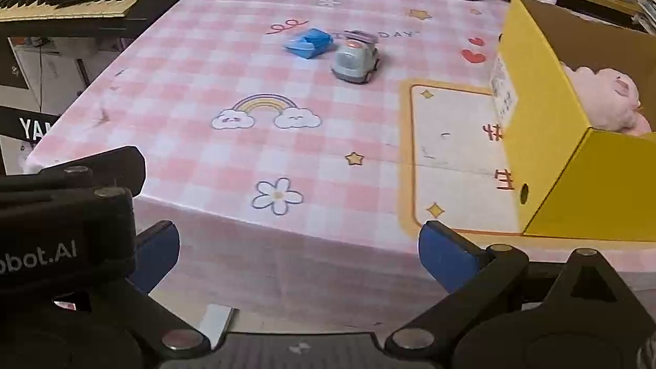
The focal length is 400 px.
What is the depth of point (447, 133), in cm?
37.5
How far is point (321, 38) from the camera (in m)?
0.47
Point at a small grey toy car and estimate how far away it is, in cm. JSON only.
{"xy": [356, 62], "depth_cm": 41.7}
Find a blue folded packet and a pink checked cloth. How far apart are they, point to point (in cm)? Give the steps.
Blue folded packet: pixel (307, 42), depth ~ 45.8 cm
Pink checked cloth: pixel (206, 76), depth ~ 45.2 cm
Gap across the image ~ 12.5 cm
Depth gap = 45.8 - 45.2 = 0.6 cm
Distance = sqrt(gap across the image**2 + depth gap**2) = sqrt(12.5**2 + 0.6**2) = 12.5 cm
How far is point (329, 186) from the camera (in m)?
0.33
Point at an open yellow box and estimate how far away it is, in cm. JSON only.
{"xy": [600, 181], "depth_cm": 22.5}
